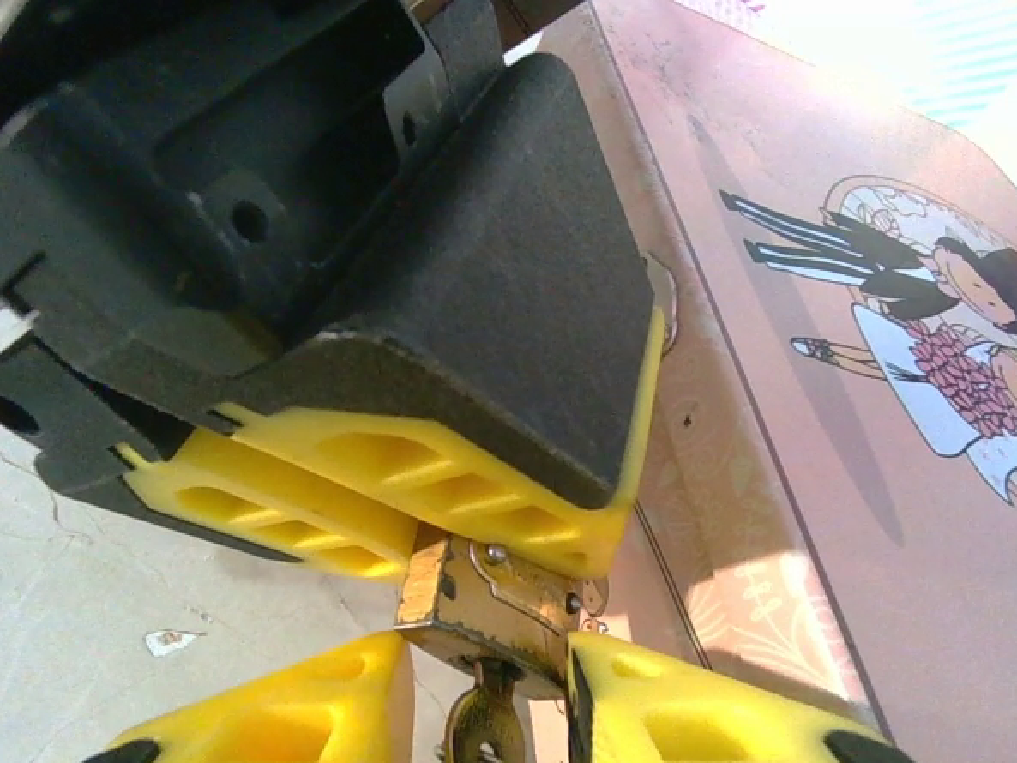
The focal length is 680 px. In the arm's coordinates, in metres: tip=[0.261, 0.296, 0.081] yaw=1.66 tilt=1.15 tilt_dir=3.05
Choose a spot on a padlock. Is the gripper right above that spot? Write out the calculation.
Padlock: at (496, 600)
Where the gripper would land: (489, 667)
Gap right in the picture: about -0.002 m
Gap up in the picture: about 0.006 m
Picture right, in the arm's axes = (cos(yaw), sin(yaw)) = (cos(1.66), sin(1.66)) = (-0.089, 0.996)
Picture up, in the arm's axes = (-sin(yaw), cos(yaw)) = (-0.996, -0.089)
Move = gap right * picture right + gap up * picture up = -0.002 * (-0.089, 0.996) + 0.006 * (-0.996, -0.089) = (-0.006, -0.003) m
Target = tip + move = (0.261, 0.296) + (-0.006, -0.003) = (0.255, 0.293) m
Distance to move = sqrt((-0.006)^2 + (-0.003)^2) = 0.007 m
Lined up (within 0.02 m)? 0.007 < 0.02, so yes
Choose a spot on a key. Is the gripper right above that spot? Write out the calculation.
Key: at (487, 746)
Where the gripper would land: (489, 667)
Gap right in the picture: about 0.001 m
Gap up in the picture: about -0.009 m
Picture right, in the arm's axes = (cos(yaw), sin(yaw)) = (cos(1.66), sin(1.66)) = (-0.089, 0.996)
Picture up, in the arm's axes = (-sin(yaw), cos(yaw)) = (-0.996, -0.089)
Move = gap right * picture right + gap up * picture up = 0.001 * (-0.089, 0.996) + (-0.009) * (-0.996, -0.089) = (0.009, 0.002) m
Target = tip + move = (0.261, 0.296) + (0.009, 0.002) = (0.270, 0.298) m
Distance to move = sqrt(0.009^2 + 0.002^2) = 0.009 m
Lined up (within 0.02 m)? 0.009 < 0.02, so yes
